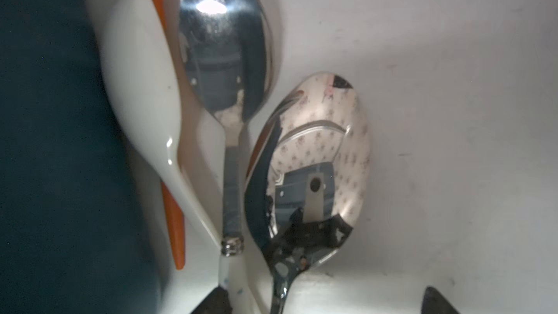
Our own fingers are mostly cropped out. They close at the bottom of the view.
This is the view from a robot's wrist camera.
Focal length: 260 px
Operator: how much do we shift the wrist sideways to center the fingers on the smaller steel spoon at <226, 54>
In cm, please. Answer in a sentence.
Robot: The arm's lateral step to align the jaws with the smaller steel spoon at <226, 54> is 3 cm left.
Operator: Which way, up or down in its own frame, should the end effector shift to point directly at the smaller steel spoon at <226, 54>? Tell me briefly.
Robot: Move up.
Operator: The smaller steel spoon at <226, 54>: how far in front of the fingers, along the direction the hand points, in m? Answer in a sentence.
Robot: In the pointing direction, the distance still to close between the jaws and the smaller steel spoon at <226, 54> is 0.03 m.
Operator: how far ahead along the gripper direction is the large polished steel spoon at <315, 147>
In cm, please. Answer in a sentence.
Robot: Counting only the direction the gripper points, the large polished steel spoon at <315, 147> is ahead of the jaw tips by 2 cm.
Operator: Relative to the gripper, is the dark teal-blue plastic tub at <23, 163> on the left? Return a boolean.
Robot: True
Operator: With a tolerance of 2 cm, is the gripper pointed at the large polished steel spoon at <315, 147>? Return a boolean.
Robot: False
